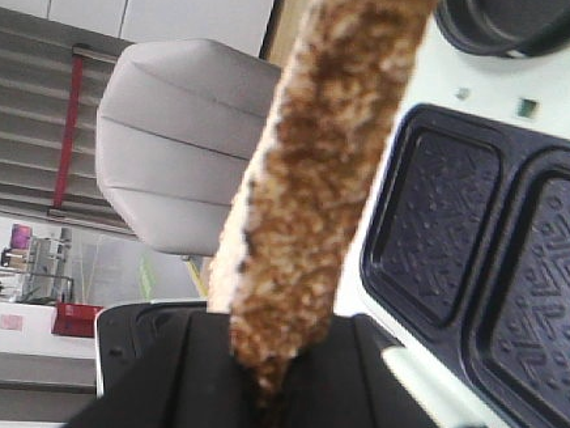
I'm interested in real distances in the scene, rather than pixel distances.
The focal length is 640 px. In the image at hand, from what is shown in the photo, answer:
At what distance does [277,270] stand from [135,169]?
4.640 feet

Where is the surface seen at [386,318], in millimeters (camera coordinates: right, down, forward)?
(68, 71, 435)

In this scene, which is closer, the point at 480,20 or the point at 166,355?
the point at 166,355

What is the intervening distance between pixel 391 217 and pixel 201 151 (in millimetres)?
1098

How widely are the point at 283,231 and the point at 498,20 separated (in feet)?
1.097

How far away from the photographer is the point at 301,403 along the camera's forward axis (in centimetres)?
8.6

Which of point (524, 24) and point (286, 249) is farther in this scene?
point (524, 24)

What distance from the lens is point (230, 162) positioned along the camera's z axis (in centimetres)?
152.8

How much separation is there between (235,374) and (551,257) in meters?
0.262

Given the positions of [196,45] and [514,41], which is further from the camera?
[196,45]

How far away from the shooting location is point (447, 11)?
39.7 centimetres

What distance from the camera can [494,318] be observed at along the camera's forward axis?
346 millimetres

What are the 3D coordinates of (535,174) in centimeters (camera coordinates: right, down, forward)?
(12.8, -2.0, 33.3)

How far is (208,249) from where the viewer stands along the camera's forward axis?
4.795 feet

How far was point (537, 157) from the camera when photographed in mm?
332

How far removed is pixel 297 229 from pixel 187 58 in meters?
1.304

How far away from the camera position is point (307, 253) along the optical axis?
9.2cm

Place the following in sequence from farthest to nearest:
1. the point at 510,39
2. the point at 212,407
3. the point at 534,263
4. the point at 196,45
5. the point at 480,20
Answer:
the point at 196,45
the point at 480,20
the point at 510,39
the point at 534,263
the point at 212,407

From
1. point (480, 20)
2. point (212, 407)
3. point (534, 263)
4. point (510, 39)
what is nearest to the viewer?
point (212, 407)

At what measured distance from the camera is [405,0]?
8.0 centimetres

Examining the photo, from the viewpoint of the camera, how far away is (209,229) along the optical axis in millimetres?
1478

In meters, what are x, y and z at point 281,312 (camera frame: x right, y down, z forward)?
(0.000, 0.014, 0.094)
